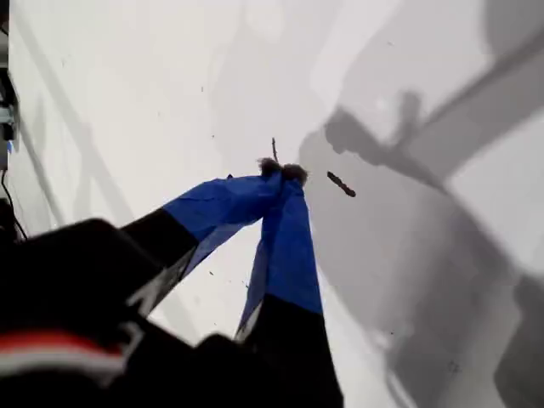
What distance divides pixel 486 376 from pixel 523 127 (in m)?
0.080

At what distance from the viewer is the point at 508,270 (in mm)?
126

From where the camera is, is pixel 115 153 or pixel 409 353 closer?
pixel 409 353

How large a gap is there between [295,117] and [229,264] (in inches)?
3.84

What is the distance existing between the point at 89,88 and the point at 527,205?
32.2 centimetres

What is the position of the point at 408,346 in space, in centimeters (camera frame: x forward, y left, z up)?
(15.7, -5.2, -5.3)

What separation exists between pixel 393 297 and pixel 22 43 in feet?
1.583

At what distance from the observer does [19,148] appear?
0.571 m

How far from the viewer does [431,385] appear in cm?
15.2

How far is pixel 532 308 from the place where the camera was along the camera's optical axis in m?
0.123

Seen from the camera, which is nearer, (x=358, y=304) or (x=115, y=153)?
(x=358, y=304)

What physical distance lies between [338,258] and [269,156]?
2.25 inches

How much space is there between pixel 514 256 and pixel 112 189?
297 millimetres

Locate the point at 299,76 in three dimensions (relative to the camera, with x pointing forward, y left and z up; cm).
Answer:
(17.1, -1.3, 5.2)

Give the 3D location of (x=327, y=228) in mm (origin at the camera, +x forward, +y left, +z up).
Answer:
(175, -25, -10)

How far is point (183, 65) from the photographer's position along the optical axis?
0.233 metres

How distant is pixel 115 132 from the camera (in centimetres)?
31.6

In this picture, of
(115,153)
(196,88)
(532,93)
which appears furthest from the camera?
(115,153)

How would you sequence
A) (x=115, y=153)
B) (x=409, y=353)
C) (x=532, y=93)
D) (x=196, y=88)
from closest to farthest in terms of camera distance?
1. (x=532, y=93)
2. (x=409, y=353)
3. (x=196, y=88)
4. (x=115, y=153)

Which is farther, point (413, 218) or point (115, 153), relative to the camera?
point (115, 153)

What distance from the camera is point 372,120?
0.150 m

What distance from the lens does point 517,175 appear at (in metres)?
0.119

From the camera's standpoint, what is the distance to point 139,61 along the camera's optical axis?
267 millimetres
